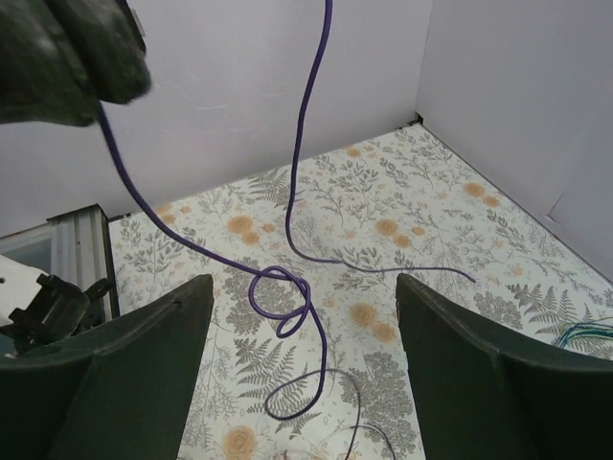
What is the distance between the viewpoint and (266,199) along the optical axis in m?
0.733

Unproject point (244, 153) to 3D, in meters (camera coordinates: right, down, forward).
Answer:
(-0.131, -0.169, 0.793)

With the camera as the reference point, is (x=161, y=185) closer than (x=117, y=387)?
No

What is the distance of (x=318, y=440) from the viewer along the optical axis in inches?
17.72

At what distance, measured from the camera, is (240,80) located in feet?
2.245

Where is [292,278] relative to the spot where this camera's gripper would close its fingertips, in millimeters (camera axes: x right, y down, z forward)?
(-21, 52, 456)

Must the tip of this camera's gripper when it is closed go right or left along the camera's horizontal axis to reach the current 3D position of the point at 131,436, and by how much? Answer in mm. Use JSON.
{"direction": "left", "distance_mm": 37}

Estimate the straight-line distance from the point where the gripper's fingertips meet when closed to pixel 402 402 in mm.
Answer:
398

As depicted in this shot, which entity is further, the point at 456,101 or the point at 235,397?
the point at 456,101

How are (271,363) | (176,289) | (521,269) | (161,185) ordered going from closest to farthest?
1. (176,289)
2. (271,363)
3. (521,269)
4. (161,185)

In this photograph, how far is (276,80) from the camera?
2.335 feet

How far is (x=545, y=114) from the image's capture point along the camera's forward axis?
24.05 inches

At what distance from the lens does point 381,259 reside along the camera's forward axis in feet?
2.053

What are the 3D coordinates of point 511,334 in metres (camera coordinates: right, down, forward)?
(0.048, 0.024, 0.087)

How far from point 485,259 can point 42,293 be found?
628 millimetres

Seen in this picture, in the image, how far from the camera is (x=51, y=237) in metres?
0.697

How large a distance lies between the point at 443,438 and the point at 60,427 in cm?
8.6

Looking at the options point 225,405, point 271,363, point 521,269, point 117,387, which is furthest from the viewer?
point 521,269

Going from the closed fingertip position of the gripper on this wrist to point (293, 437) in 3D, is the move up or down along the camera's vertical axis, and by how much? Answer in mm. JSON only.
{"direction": "down", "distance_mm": 227}

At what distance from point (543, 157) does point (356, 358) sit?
470 millimetres

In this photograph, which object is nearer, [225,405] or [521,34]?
[225,405]

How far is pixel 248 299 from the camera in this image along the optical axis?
1.923ft

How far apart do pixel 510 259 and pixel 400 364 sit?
269mm

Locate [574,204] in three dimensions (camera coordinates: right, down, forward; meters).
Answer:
(0.441, -0.049, 0.614)

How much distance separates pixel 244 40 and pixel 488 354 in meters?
0.682

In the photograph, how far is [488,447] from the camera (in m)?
0.074

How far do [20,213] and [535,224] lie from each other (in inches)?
36.60
